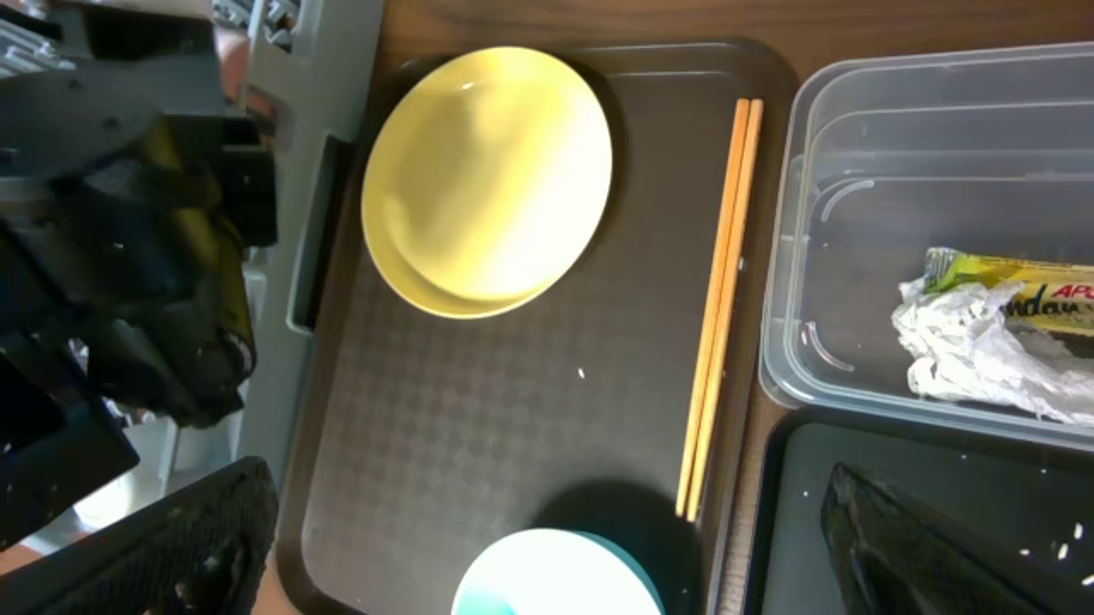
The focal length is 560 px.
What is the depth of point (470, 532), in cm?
35.1
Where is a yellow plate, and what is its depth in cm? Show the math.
Location: (488, 176)
Endpoints: (487, 50), (487, 315)
Apparent size = 315 - 50 = 265 px
Actual size ≈ 18.2 cm
Distance from the camera = focal length * actual size / apparent size = 560 * 18.2 / 265 = 38.5 cm
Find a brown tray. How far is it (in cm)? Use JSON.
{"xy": [491, 427], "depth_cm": 35.7}
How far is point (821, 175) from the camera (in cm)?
30.1
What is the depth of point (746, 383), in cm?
29.9
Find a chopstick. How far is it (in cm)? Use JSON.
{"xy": [739, 176], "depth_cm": 31.7}
